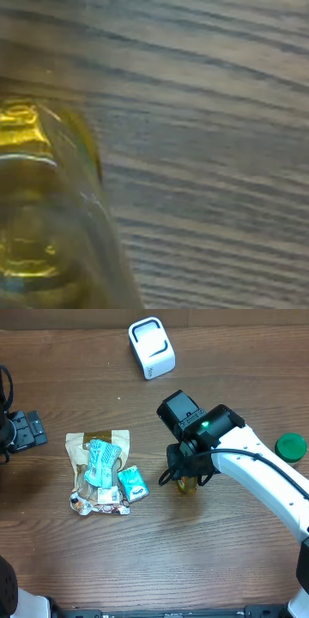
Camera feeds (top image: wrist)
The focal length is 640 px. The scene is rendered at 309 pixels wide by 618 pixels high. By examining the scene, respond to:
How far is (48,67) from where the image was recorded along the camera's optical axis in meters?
0.187

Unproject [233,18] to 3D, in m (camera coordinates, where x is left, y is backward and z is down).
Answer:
(-0.022, -0.194, -0.040)

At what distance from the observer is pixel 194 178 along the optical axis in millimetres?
205

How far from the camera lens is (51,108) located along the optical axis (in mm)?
190

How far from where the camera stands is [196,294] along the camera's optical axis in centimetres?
21.6

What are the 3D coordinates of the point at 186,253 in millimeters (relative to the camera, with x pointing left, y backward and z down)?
(-9, -211, 32)

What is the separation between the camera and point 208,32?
0.193m

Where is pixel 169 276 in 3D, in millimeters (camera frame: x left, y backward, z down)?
(-4, -212, 40)

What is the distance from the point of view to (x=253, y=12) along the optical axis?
194 mm

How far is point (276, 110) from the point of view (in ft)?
0.668

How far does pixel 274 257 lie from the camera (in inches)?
8.54

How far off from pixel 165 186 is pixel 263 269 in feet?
0.142

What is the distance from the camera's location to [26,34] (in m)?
0.183
